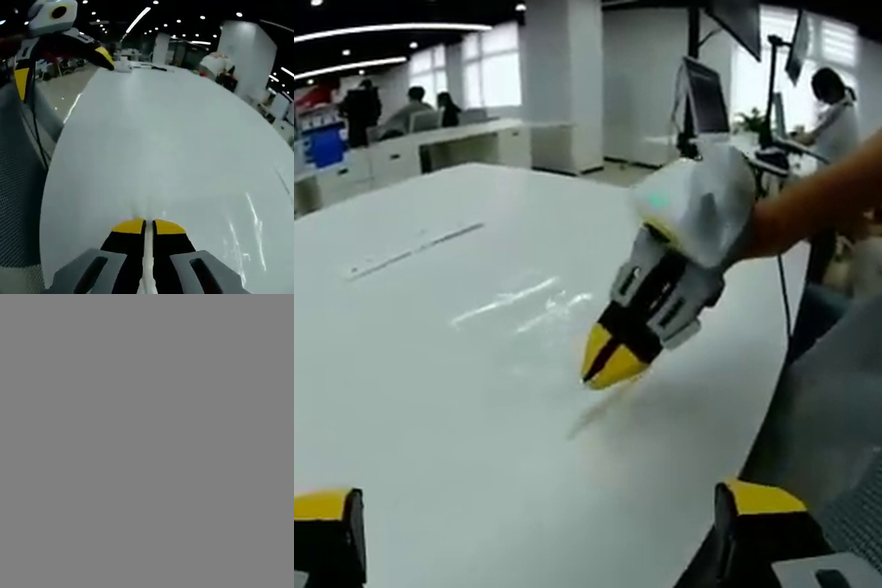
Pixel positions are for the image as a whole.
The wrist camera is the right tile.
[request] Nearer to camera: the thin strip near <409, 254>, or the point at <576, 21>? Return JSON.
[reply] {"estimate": "thin strip near <409, 254>"}
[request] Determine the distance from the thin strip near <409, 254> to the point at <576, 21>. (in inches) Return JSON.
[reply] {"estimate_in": 189.2}
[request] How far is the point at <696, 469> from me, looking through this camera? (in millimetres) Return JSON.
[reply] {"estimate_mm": 257}
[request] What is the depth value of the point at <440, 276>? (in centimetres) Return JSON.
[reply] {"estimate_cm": 50.5}
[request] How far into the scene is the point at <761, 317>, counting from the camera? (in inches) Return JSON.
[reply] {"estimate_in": 18.0}
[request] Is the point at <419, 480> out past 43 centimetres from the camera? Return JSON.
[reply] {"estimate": false}
